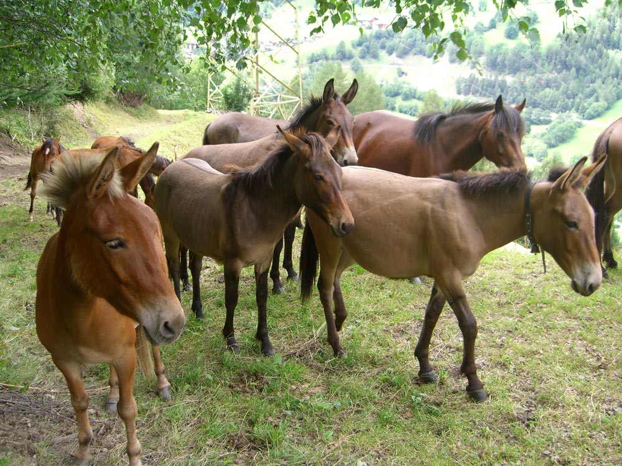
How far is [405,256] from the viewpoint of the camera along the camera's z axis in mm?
3748

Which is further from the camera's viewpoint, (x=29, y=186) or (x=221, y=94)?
(x=221, y=94)

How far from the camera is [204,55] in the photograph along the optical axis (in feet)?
18.3

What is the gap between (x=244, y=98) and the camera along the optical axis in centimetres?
2144

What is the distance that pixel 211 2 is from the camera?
394cm

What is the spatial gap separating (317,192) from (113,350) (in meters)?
1.89

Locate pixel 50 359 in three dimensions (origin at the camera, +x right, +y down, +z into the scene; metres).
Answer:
(-2.37, 1.15, 3.95)

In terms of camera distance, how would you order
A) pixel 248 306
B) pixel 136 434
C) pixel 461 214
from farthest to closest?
1. pixel 248 306
2. pixel 461 214
3. pixel 136 434

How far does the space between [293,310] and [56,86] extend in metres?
14.5

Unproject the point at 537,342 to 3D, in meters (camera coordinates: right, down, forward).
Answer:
(2.36, 1.14, 4.54)

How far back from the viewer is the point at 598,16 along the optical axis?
25047 mm

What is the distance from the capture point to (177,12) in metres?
4.95

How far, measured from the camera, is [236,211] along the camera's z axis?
3939 mm

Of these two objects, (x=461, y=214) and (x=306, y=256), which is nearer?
(x=461, y=214)

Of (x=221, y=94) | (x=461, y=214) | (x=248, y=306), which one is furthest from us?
(x=221, y=94)

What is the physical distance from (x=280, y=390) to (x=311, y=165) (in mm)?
1919

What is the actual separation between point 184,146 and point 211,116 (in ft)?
24.6

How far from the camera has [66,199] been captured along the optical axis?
216cm

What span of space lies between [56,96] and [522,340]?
17.6 meters

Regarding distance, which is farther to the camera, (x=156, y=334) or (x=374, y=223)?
(x=374, y=223)

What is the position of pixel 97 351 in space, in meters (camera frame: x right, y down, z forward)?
(-1.18, 0.66, 2.39)

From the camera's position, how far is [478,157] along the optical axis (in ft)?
18.9

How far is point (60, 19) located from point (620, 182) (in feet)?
25.2
